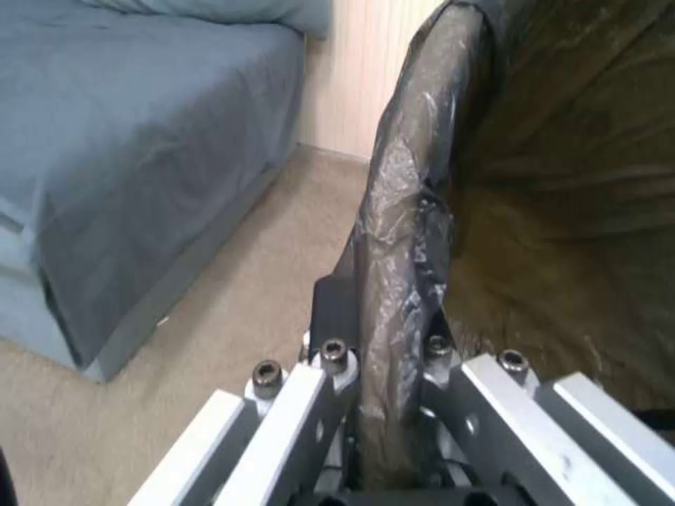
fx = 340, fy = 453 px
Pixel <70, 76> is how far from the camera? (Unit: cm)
approx. 51.9 centimeters
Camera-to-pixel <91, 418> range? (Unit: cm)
approx. 50.8 centimeters
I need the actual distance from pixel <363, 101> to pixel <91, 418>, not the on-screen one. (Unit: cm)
approx. 86.2 centimeters
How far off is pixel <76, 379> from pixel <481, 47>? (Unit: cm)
approx. 65.1 centimeters
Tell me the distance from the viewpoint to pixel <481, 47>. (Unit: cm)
approx. 13.8 centimeters
